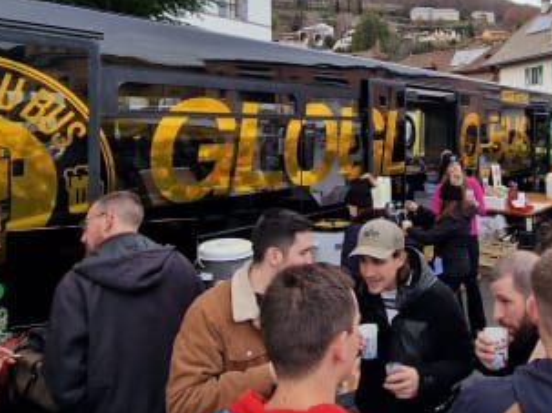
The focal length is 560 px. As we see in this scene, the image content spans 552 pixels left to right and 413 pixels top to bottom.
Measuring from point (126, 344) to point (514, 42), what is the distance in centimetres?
4160

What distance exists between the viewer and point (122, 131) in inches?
182

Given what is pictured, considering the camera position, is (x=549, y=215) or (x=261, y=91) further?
(x=549, y=215)

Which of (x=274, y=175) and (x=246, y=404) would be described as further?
(x=274, y=175)

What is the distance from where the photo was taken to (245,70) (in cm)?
554

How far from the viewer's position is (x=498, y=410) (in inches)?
59.0

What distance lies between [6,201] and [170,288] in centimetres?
182

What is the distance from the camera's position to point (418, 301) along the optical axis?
2558mm

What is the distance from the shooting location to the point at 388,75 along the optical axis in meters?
7.66

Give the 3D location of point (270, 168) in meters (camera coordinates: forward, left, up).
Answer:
(5.84, 0.02, 0.41)

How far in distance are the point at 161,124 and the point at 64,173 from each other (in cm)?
90

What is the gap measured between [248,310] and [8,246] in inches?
88.6

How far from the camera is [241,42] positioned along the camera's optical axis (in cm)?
562

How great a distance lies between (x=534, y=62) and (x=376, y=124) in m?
32.5

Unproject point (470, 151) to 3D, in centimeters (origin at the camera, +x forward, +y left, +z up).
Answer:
(1004, -366, 102)

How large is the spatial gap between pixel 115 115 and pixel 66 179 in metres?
0.61

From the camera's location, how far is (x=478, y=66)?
3868 centimetres

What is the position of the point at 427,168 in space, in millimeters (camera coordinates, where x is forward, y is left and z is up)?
(9010, -2509, 634)

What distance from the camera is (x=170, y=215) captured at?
198 inches

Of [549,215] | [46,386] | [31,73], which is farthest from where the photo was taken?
[549,215]

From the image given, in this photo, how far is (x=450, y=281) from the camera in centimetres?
583

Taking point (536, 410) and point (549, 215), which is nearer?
point (536, 410)

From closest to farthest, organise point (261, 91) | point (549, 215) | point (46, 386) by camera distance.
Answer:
point (46, 386), point (261, 91), point (549, 215)
